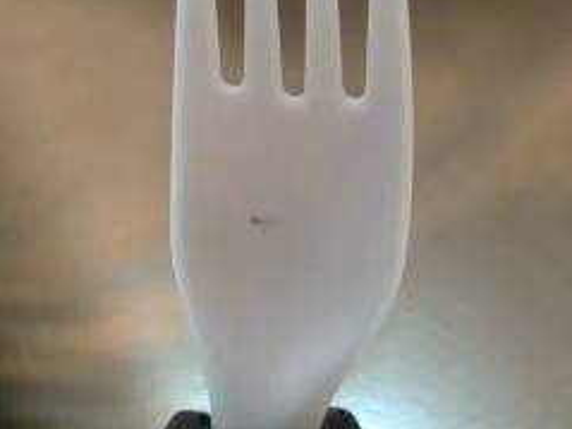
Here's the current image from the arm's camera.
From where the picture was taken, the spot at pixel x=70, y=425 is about 8 inches away.
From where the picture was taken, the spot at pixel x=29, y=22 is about 8 inches away.
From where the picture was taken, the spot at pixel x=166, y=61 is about 8 inches away.
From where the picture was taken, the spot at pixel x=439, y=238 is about 8 inches away.
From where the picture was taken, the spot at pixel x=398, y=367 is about 8 inches away.
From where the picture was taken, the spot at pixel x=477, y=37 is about 8 inches away.
